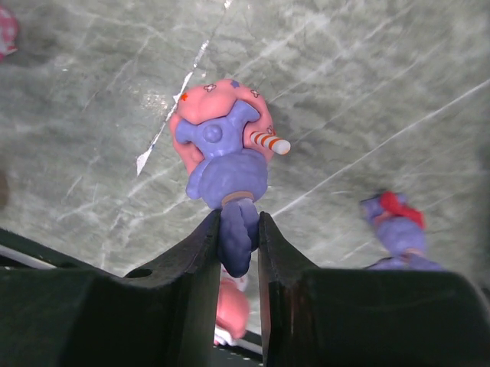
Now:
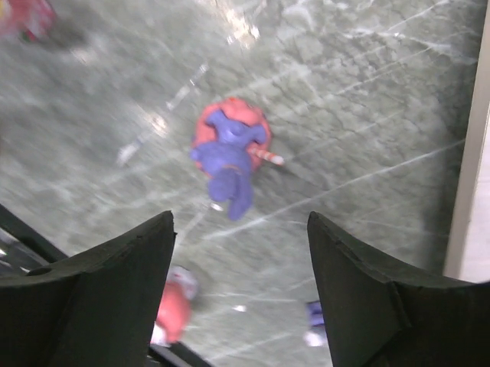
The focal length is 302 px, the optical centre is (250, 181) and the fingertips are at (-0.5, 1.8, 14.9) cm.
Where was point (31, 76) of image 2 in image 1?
[14, 100]
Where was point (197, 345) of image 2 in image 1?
[258, 327]
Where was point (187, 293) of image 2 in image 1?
[240, 285]
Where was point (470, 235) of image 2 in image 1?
out of view
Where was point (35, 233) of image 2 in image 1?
[72, 258]
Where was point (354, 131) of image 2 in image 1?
[390, 78]
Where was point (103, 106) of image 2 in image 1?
[103, 115]
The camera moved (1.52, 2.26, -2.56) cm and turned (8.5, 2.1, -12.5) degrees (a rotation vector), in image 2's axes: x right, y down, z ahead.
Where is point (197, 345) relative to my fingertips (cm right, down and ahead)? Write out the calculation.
In image 1: (258, 327)
Lens distortion: small
Without the rotation = (258, 327) rotated by (-8.5, -2.1, 12.5) degrees = (207, 384)
Disparity in y = 384 - 345 = 39 px
Pixels from centre = 384 - 181 = 203 px
Depth = (focal length × move down - pixels from centre × move ahead) / disparity = (302 × 2.26 - 203 × (-2.56)) / 39 = (682.52 - (-519.68)) / 39 = 1202.2 / 39 = 30.8 cm
Right of the camera ≈ -5.5 cm
Down from the camera ≈ 16.9 cm
Offset = (right, down, depth) - fingertips = (-5.5, 16.9, 30.8) - (-0.5, 1.8, 14.9) = (-5.0, 15.1, 15.9) cm
Between the fingers? no
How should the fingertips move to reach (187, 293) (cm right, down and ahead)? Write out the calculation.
In image 1: (240, 285)
Lens distortion: small
Without the rotation = (240, 285) rotated by (-8.5, -2.1, 12.5) degrees = (199, 332)
Disparity in y = 332 - 293 = 39 px
Pixels from centre = 332 - 181 = 151 px
Depth = (focal length × move down - pixels from centre × move ahead) / disparity = (302 × 2.26 - 151 × (-2.56)) / 39 = (682.52 - (-386.56)) / 39 = 1069.08 / 39 = 27.4 cm
Right of the camera = (x - centre x) × depth / focal length = (187 - 250) × 27.4 / 302 = -5.7 cm
Down from the camera = (y - centre y) × depth / focal length = (293 - 181) × 27.4 / 302 = 10.2 cm
Offset = (right, down, depth) - fingertips = (-5.7, 10.2, 27.4) - (-0.5, 1.8, 14.9) = (-5.2, 8.4, 12.5) cm
Between the fingers? no
